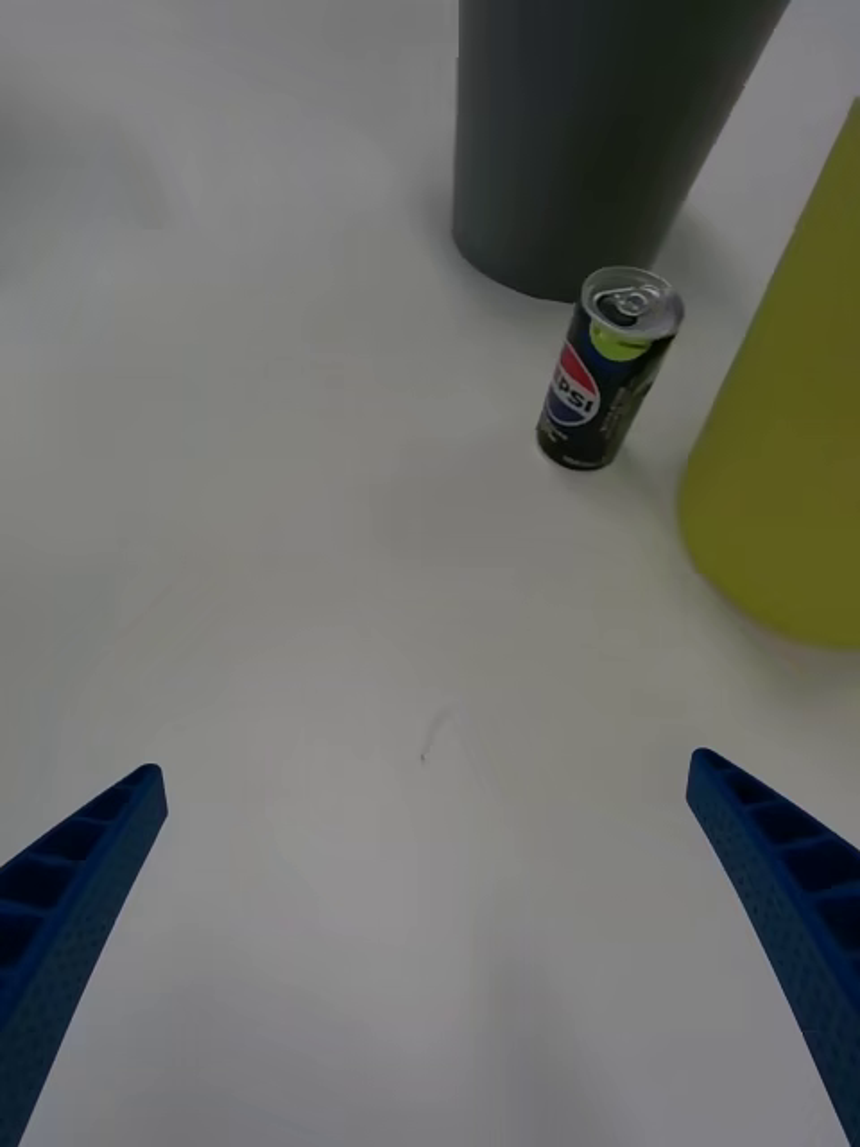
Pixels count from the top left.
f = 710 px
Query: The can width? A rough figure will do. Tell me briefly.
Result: The can: about 5 centimetres.
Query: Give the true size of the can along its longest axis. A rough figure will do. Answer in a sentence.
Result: My estimate is 11 centimetres.
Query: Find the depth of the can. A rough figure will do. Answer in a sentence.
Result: The depth is 33 centimetres.
